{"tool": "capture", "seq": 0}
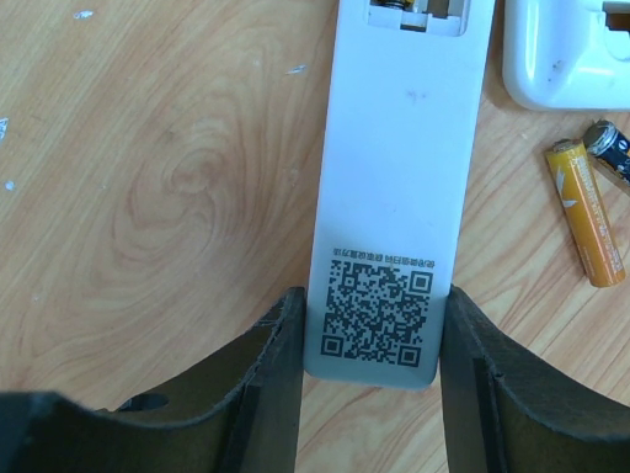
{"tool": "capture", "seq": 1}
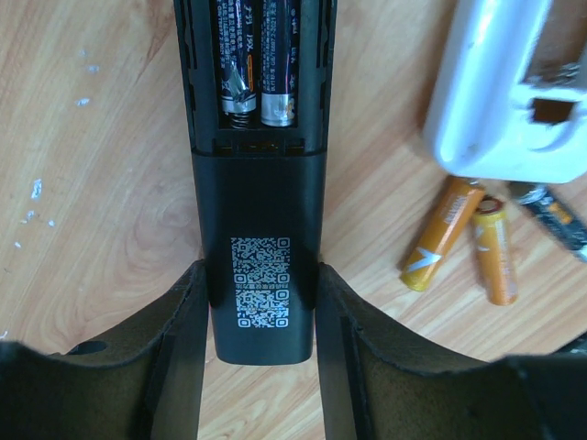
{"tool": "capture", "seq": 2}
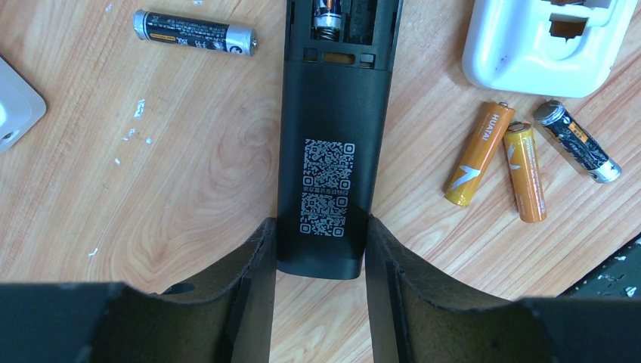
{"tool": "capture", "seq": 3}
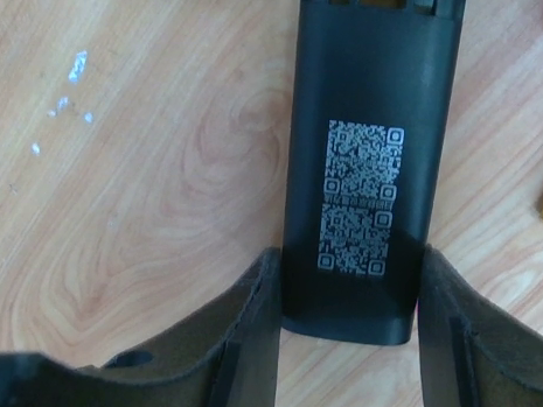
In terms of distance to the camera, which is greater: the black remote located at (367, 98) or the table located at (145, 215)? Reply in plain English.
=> Comparing the black remote located at (367, 98) with the table located at (145, 215), the object at greater depth is the table.
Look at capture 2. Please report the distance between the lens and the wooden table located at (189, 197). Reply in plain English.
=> The wooden table located at (189, 197) is at a depth of 5.8 in.
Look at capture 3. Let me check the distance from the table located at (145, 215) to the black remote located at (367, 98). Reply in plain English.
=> Measured in 3D, the distance from the table located at (145, 215) to the black remote located at (367, 98) is 2.9 in.
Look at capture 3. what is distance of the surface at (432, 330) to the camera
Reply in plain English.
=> As far as I can tell, the surface at (432, 330) is 4.7 in from the camera.
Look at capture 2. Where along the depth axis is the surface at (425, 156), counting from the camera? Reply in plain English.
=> The camera is separated from the surface at (425, 156) by 5.5 in.
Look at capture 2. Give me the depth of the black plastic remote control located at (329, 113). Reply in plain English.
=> The distance from the camera to the black plastic remote control located at (329, 113) is 4.6 in.
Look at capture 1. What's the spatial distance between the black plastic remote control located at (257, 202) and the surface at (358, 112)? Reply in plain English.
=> As the crow flies, the black plastic remote control located at (257, 202) to the surface at (358, 112) is 1.6 in.
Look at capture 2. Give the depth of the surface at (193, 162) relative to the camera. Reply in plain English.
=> The estimated depth of the surface at (193, 162) from the camera is 5.6 in.
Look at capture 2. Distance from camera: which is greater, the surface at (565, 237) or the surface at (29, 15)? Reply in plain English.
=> Between the surface at (565, 237) and the surface at (29, 15), the object deeper in the scene is the surface at (565, 237).
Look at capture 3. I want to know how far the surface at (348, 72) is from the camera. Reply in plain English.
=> The surface at (348, 72) has a depth from the camera of 4.7 in.
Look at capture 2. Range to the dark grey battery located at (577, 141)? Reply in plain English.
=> The z-distance from the camera to the dark grey battery located at (577, 141) is 5.0 in.
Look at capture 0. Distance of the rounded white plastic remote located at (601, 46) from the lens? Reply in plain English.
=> Looking through the camera, the rounded white plastic remote located at (601, 46) is about 4.7 in away.
